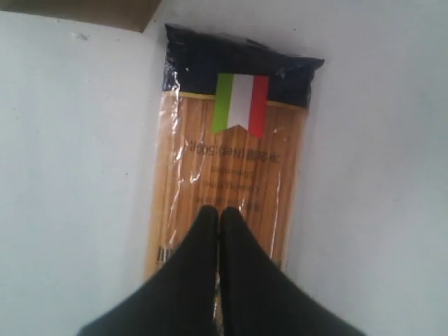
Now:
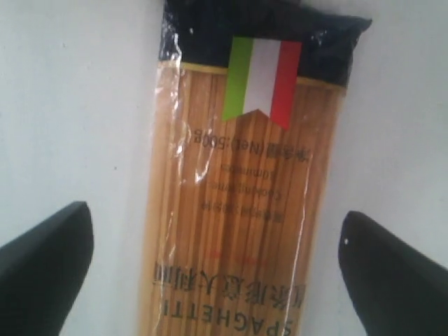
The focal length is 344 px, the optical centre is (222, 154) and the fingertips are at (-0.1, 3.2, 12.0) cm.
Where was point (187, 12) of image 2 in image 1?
[183, 56]
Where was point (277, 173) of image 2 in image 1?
[255, 173]
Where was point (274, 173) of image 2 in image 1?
[253, 173]
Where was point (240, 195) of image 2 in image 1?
[227, 190]
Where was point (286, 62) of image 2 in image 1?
[258, 90]
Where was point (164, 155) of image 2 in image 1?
[166, 161]
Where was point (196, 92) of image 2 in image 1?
[191, 113]
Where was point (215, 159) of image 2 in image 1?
[206, 163]
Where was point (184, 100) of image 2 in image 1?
[182, 119]
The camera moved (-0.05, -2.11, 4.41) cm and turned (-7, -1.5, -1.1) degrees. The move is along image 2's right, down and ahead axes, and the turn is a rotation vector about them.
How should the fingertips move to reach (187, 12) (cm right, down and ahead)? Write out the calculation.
In image 1: (183, 56)
Lens distortion: small
Without the rotation = (183, 56) rotated by (7, 1.5, 1.1) degrees = (193, 8)
Disparity in x = 193 − 187 = 6 px, too small to triangulate
Depth ≈ 15.1 cm
Right of the camera = (x − centre x) × depth ÷ focal length = (187 − 222) × 15.1 ÷ 344 = -1.5 cm
Down from the camera = (y − centre y) × depth ÷ focal length = (12 − 154) × 15.1 ÷ 344 = -6.2 cm
From the fingertips = (right, down, depth) − fingertips = (-1.5, -6.2, 15.1) − (-0.1, 3.2, 12.0) = (-1.4, -9.4, 3.1) cm
If I closed now, would that point be between the fingertips? no
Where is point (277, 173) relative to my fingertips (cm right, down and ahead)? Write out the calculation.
In image 1: (255, 173)
Lens distortion: small
Without the rotation = (255, 173) rotated by (7, 1.5, 1.1) degrees = (264, 132)
Disparity in y = 132 − 173 = -41 px
Pixels from centre = 132 − 154 = -22 px
Depth = (focal length × move down − pixels from centre × move ahead) ÷ disparity = (344 × (-2.11) − (-22) × 4.41) ÷ (-41) = (-725.84 − (-97.02)) ÷ (-41) = -628.82 ÷ (-41) = 15.3 cm
Right of the camera = (x − centre x) × depth ÷ focal length = (277 − 222) × 15.3 ÷ 344 = 2.4 cm
Down from the camera = (y − centre y) × depth ÷ focal length = (173 − 154) × 15.3 ÷ 344 = 0.8 cm
From the fingertips = (right, down, depth) − fingertips = (2.4, 0.8, 15.3) − (-0.1, 3.2, 12.0) = (2.5, -2.4, 3.3) cm
If I closed now, would that point be between the fingertips? no
